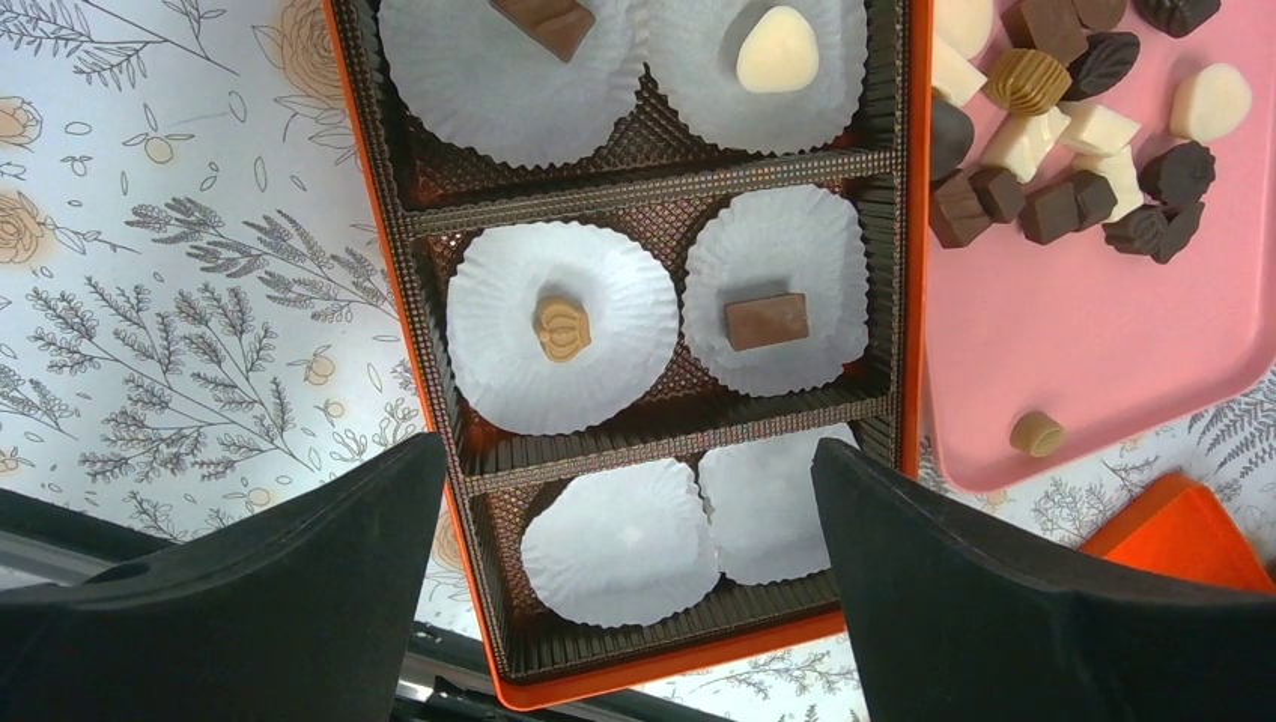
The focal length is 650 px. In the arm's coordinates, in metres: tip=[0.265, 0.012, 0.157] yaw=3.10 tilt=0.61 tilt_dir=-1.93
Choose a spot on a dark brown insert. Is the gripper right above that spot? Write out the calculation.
Dark brown insert: pixel (658, 181)
Spot straight below the gripper: (569, 324)
Offset right in the picture ≈ 0.031 m
Offset up in the picture ≈ 0.057 m
Picture right, in the arm's axes = (cos(yaw), sin(yaw)) = (cos(3.10), sin(3.10)) = (-0.999, 0.042)
Picture up, in the arm's axes = (-sin(yaw), cos(yaw)) = (-0.042, -0.999)
Move = offset right × picture right + offset up × picture up = 0.031 × (-0.999, 0.042) + 0.057 × (-0.042, -0.999) = (-0.033, -0.056) m
Goal = tip + move = (0.265, 0.012) + (-0.033, -0.056) = (0.232, -0.044) m
Length of the move = √((-0.033)² + (-0.056)²) = 0.065 m
Lined up (within 0.02 m)? 0.065 ≥ 0.02, so no
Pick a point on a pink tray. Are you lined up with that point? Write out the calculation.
Pink tray: pixel (1078, 331)
Spot straight below the gripper: (569, 324)
Offset right in the picture ≈ 0.276 m
Offset up in the picture ≈ -0.021 m
Picture right, in the arm's axes = (cos(yaw), sin(yaw)) = (cos(3.10), sin(3.10)) = (-0.999, 0.042)
Picture up, in the arm's axes = (-sin(yaw), cos(yaw)) = (-0.042, -0.999)
Move = offset right × picture right + offset up × picture up = 0.276 × (-0.999, 0.042) + (-0.021) × (-0.042, -0.999) = (-0.275, 0.033) m
Goal = tip + move = (0.265, 0.012) + (-0.275, 0.033) = (-0.010, 0.045) m
Length of the move = √((-0.275)² + 0.033²) = 0.277 m
Lined up (within 0.02 m)? 0.277 ≥ 0.02, so no
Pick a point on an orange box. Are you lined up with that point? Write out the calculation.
Orange box: pixel (1171, 537)
Spot straight below the gripper: (569, 324)
Offset right in the picture ≈ 0.386 m
Offset up in the picture ≈ -0.163 m
Picture right, in the arm's axes = (cos(yaw), sin(yaw)) = (cos(3.10), sin(3.10)) = (-0.999, 0.042)
Picture up, in the arm's axes = (-sin(yaw), cos(yaw)) = (-0.042, -0.999)
Move = offset right × picture right + offset up × picture up = 0.386 × (-0.999, 0.042) + (-0.163) × (-0.042, -0.999) = (-0.379, 0.179) m
Goal = tip + move = (0.265, 0.012) + (-0.379, 0.179) = (-0.114, 0.191) m
Length of the move = √((-0.379)² + 0.179²) = 0.419 m
Lined up (within 0.02 m)? 0.419 ≥ 0.02, so no
